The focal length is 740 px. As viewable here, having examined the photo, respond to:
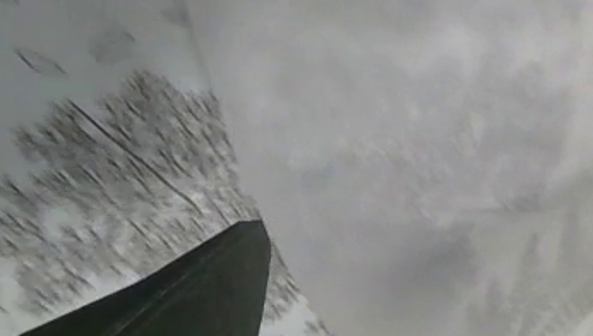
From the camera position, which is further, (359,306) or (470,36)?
(359,306)

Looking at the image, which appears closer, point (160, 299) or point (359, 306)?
point (160, 299)

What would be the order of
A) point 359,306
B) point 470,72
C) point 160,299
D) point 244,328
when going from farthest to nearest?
1. point 359,306
2. point 470,72
3. point 244,328
4. point 160,299

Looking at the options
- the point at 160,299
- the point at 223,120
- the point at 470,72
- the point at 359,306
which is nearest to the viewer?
the point at 160,299

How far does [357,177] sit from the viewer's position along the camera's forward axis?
0.630 ft

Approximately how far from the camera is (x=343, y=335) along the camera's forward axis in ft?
0.737

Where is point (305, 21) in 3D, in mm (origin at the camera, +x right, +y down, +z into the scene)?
(3, -31, 161)

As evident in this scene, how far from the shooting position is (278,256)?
19.5 cm

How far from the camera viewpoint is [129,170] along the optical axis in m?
0.164

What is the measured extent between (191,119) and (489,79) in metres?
0.080

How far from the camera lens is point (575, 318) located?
0.940ft

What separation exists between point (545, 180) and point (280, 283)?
0.092 m

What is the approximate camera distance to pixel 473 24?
0.595 feet

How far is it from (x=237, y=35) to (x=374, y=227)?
0.073m

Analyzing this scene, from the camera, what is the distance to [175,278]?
11.7 centimetres

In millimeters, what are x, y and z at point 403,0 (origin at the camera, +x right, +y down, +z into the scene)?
(25, -39, 168)

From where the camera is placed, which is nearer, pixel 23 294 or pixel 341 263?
pixel 23 294

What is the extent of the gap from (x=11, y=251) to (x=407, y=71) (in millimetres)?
93

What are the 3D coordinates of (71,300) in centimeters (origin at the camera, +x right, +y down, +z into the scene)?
(-4.7, 2.9, 17.6)

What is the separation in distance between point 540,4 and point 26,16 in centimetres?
12.1

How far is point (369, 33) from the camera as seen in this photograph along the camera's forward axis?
170 millimetres

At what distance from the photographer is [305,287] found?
0.206m

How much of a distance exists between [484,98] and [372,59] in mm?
41
